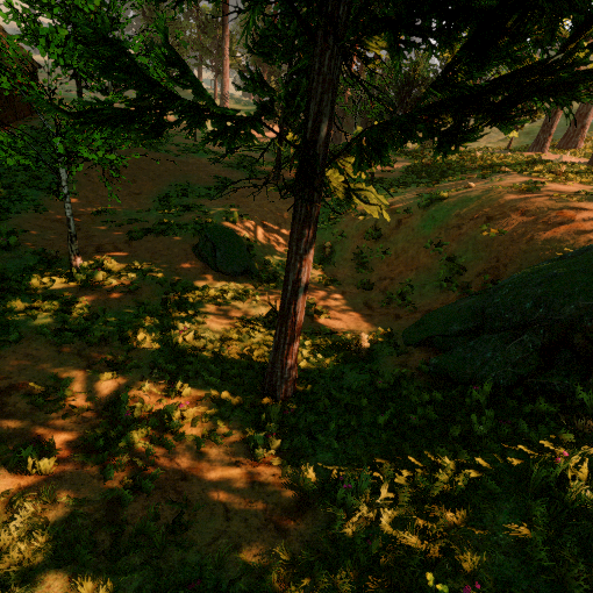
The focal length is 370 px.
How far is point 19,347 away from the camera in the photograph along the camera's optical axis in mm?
7174

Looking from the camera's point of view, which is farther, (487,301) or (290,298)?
(487,301)

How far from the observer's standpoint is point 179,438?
5.91 meters

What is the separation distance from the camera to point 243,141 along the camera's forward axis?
739 centimetres

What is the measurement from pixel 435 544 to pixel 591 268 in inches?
203

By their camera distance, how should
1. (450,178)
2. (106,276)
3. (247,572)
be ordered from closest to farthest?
(247,572) < (106,276) < (450,178)

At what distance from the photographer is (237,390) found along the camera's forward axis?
7.31 meters

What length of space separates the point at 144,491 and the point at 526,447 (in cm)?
506

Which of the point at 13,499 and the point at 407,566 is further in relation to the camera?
the point at 13,499

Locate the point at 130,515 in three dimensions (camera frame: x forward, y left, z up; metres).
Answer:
(4.57, 2.07, -2.75)

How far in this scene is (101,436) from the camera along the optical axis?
565 centimetres

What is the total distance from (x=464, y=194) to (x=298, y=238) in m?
9.11

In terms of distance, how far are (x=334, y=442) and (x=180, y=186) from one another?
50.4ft

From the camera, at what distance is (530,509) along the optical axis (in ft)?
12.3

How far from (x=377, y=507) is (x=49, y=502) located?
408 cm

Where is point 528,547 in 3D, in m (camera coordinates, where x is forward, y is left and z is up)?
(3.41, -2.27, -2.44)

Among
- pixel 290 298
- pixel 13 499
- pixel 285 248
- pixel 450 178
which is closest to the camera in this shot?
pixel 13 499

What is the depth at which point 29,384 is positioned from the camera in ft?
20.9

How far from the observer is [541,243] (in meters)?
9.26

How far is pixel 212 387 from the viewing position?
7253mm

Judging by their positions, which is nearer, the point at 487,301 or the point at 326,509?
the point at 326,509

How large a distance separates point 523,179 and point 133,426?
13911 millimetres

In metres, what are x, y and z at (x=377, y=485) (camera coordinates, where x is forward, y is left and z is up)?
(4.72, -1.07, -2.49)
